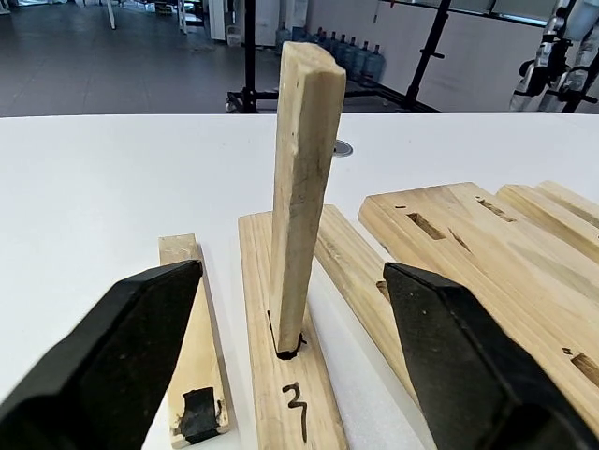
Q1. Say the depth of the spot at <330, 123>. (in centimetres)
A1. 8.1 centimetres

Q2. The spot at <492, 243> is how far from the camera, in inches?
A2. 8.9 inches

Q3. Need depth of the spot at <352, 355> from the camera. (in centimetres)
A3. 16.7 centimetres

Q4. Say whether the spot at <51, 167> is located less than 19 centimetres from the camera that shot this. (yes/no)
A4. no

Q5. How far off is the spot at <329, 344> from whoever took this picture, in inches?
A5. 6.7 inches

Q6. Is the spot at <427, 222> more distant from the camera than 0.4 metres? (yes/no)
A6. no

